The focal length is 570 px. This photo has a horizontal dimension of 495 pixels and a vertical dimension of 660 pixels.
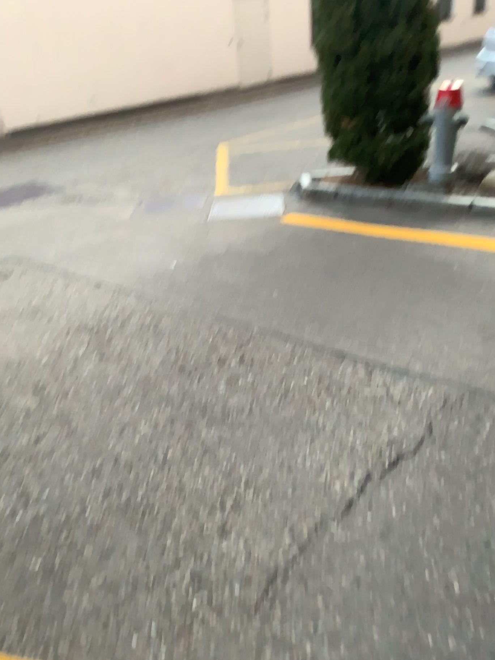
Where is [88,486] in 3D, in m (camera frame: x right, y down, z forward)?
(-0.63, 0.62, 2.27)

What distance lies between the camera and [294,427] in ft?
8.05

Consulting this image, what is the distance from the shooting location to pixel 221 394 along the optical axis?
2734 millimetres

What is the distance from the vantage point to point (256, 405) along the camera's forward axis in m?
2.63

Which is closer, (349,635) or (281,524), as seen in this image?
(349,635)

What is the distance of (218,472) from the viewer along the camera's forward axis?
2.26 m

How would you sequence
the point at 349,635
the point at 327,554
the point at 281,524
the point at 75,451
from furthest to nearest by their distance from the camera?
1. the point at 75,451
2. the point at 281,524
3. the point at 327,554
4. the point at 349,635

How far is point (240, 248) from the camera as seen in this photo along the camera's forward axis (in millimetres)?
4606

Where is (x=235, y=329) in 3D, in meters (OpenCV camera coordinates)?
(-0.07, 0.00, 3.33)

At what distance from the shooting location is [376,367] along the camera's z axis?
279cm

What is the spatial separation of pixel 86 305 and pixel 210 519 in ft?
7.49

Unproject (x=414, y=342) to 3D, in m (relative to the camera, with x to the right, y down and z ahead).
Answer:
(0.86, 0.07, 2.95)

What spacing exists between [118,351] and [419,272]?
1.99 metres

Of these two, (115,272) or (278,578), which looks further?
(115,272)

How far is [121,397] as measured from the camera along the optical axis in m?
2.81

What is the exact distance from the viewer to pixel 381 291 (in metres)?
3.58

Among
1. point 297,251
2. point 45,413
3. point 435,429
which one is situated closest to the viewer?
point 435,429

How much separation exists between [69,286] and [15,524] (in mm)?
2452

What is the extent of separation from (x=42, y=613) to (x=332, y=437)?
3.99ft

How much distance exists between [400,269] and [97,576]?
2.76 meters

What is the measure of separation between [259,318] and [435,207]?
228cm

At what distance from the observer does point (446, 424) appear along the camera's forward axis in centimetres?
232

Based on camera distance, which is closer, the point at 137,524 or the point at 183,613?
the point at 183,613
